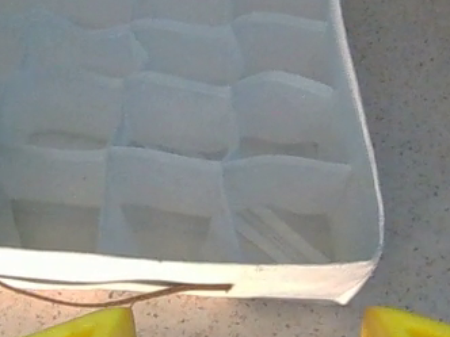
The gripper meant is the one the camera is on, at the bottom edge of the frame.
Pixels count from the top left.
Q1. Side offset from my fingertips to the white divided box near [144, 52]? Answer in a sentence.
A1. The left/right gap between the gripper fingers and the white divided box near [144, 52] measures 2.8 in to the left.

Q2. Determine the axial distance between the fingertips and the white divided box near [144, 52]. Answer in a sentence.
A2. Moving straight along its axis, the tool tip reaches the level of the white divided box near [144, 52] after 11.9 in.

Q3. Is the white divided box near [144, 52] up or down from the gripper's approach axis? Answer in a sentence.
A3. To aim directly at the white divided box near [144, 52], the end effector must shift, in its own frame, down.

